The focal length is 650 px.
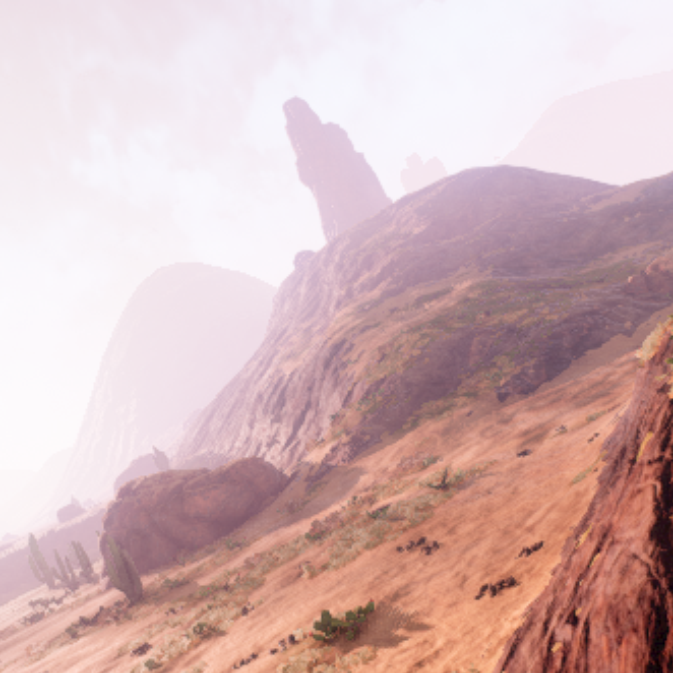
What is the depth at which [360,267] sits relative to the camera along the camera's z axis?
76652mm

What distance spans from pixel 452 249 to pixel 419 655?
61254mm

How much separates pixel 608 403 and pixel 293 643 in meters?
14.9

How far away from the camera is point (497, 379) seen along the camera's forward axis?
35.6 metres

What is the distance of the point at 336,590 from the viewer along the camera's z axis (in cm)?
1516

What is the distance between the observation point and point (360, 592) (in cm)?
1418

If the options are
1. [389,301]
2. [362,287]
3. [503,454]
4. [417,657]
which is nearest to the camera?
[417,657]

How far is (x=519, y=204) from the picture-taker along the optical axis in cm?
7296

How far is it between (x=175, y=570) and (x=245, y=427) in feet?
124

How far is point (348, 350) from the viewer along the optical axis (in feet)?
171

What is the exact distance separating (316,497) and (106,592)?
1261 cm

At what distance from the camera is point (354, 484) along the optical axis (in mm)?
29808

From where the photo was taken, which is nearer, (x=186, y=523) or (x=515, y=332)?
(x=186, y=523)

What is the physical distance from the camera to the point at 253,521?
112 feet

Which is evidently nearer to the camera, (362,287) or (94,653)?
(94,653)

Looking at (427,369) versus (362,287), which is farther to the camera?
(362,287)

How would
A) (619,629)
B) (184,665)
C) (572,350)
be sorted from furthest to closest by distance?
(572,350)
(184,665)
(619,629)

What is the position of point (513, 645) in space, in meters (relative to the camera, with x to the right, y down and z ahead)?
(2.12, 3.76, 7.79)

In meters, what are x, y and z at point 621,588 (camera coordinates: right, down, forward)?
(2.64, 2.38, 6.13)

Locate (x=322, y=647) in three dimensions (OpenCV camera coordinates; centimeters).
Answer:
(-29, 589, 1190)

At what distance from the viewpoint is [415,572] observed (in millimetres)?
13908

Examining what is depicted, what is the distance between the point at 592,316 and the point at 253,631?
30.7m

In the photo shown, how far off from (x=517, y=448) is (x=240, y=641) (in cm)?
1192
